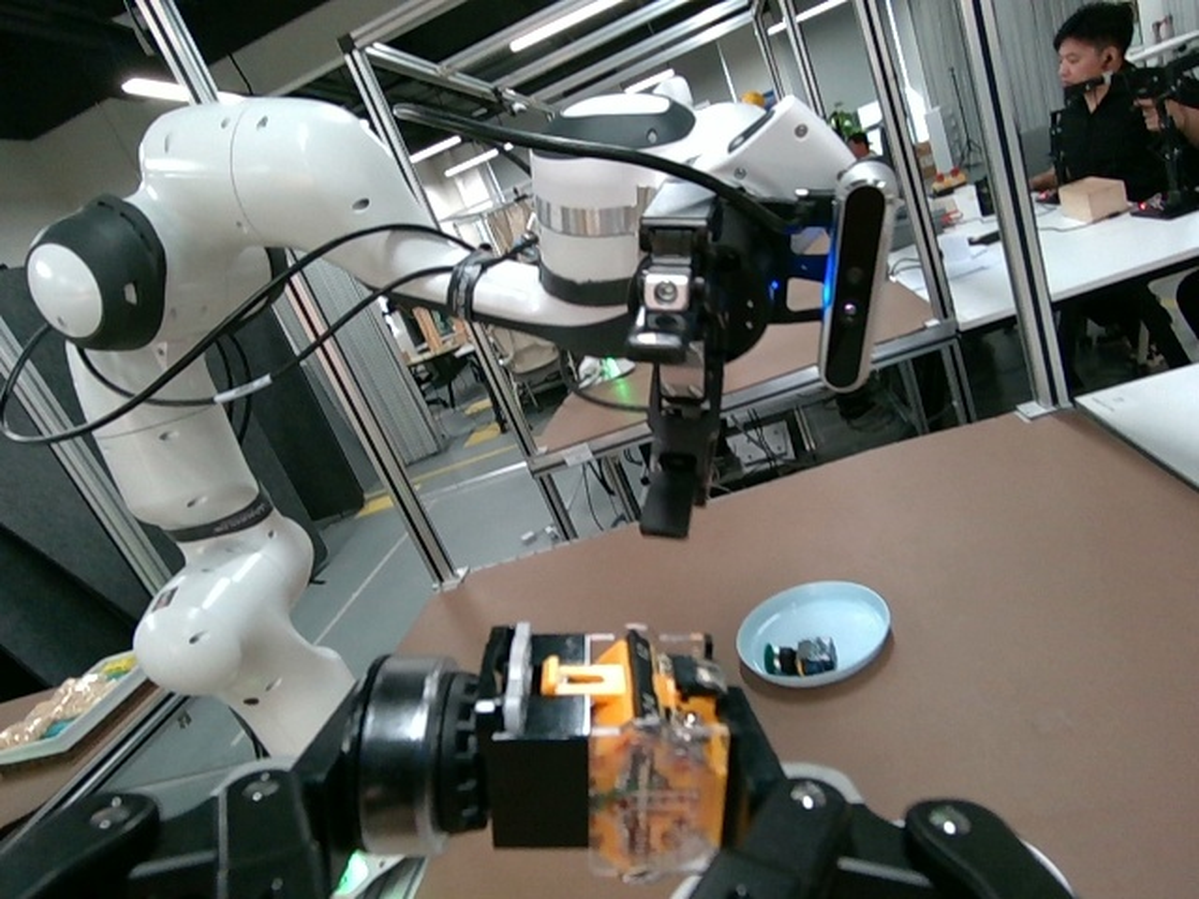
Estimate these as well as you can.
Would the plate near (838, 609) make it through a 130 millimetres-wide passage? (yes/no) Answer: no
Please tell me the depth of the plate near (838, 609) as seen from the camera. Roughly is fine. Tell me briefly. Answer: That's 892 millimetres.
